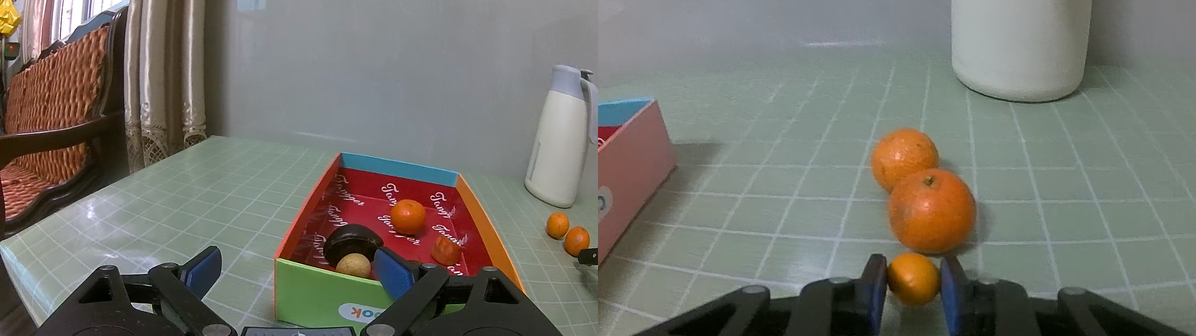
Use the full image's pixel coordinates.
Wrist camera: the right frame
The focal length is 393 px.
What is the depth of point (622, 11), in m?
0.430
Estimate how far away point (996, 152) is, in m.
0.263
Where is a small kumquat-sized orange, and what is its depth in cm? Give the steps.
Position in the image: (913, 285)
Edge pixels: (909, 252), (919, 306)
Size in pixels = √((919 - 909)² + (306 - 252)²) = 55 px
Actual size ≈ 1.9 cm
Distance from the camera = focal length · actual size / size in pixels = 393 · 1.9 / 55 = 13.6 cm
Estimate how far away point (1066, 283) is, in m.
0.170
